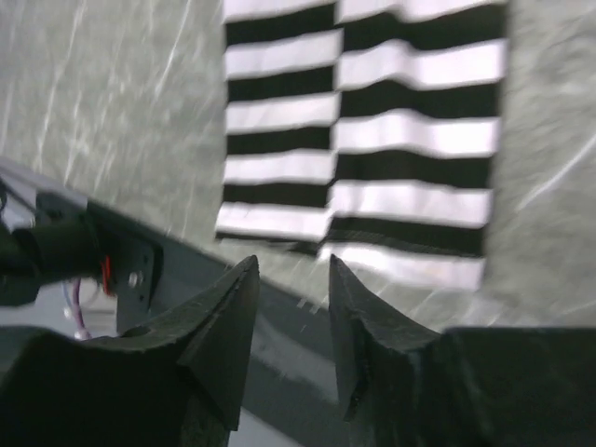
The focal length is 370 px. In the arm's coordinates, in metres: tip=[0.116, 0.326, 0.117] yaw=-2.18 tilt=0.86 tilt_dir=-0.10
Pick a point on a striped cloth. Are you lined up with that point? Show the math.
Striped cloth: pixel (363, 120)
Going straight down, the gripper lands at: (376, 230)
Gap right in the picture: about -0.012 m
Gap up in the picture: about 0.070 m
Picture right, in the arm's axes = (cos(yaw), sin(yaw)) = (cos(-2.18), sin(-2.18)) = (-0.572, -0.820)
Picture up, in the arm's axes = (-sin(yaw), cos(yaw)) = (0.820, -0.572)
Move = gap right * picture right + gap up * picture up = -0.012 * (-0.572, -0.820) + 0.070 * (0.820, -0.572) = (0.064, -0.030) m
Target = tip + move = (0.116, 0.326) + (0.064, -0.030) = (0.180, 0.296) m
Length of the move = sqrt(0.064^2 + (-0.030)^2) = 0.071 m
Lined up (within 0.02 m)? 0.071 >= 0.02, so no
